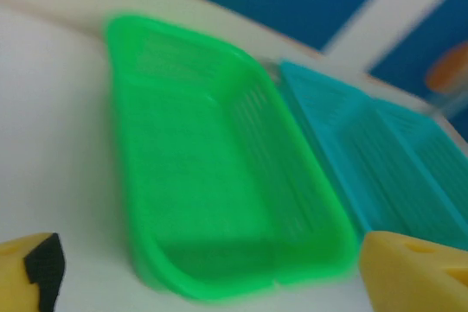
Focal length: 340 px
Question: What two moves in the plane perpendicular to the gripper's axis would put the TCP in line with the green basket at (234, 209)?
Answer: 0.035 meters to the right, then 0.222 meters down

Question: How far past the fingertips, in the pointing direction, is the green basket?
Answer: 0.281 meters

